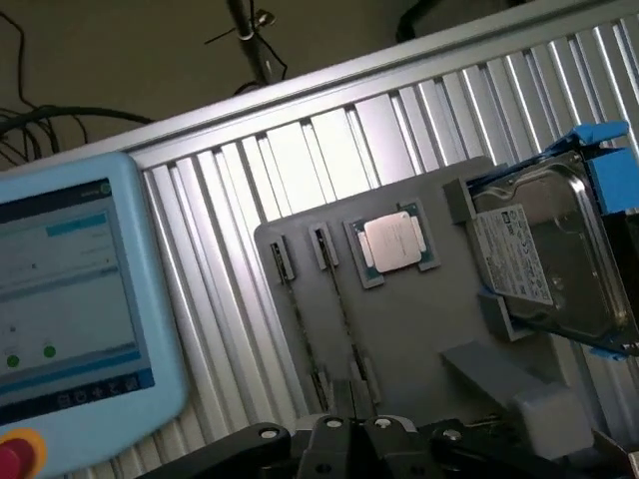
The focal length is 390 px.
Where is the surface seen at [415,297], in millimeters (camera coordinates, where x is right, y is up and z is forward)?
(80, -44, 322)

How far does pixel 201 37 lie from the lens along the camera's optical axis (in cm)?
124.9

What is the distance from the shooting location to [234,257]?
1.090 ft

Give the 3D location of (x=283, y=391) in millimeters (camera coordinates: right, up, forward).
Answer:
(-30, -123, 328)

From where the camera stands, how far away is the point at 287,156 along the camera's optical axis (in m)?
0.334

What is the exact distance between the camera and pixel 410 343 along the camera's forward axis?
32.1cm

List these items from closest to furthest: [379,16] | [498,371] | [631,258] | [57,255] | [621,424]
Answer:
[631,258], [498,371], [57,255], [621,424], [379,16]

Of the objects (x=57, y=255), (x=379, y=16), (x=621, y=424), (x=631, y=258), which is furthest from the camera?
(x=379, y=16)

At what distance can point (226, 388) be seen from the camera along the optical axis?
329 mm

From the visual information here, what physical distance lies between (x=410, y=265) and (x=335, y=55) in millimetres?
1073

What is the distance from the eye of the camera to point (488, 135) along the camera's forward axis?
0.334m

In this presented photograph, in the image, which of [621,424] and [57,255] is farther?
[621,424]

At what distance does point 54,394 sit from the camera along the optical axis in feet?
0.962

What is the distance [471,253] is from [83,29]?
1471 millimetres

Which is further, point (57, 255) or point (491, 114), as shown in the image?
point (491, 114)

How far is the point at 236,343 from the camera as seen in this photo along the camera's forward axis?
330mm

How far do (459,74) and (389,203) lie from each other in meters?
0.130

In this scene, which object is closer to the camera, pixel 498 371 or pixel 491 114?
pixel 498 371

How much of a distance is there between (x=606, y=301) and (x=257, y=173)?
0.841 feet

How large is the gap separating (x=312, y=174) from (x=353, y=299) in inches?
4.37

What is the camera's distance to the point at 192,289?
1.088 ft

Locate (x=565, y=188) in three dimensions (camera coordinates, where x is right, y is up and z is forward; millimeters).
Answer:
(118, 27, 186)

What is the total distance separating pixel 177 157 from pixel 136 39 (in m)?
1.186
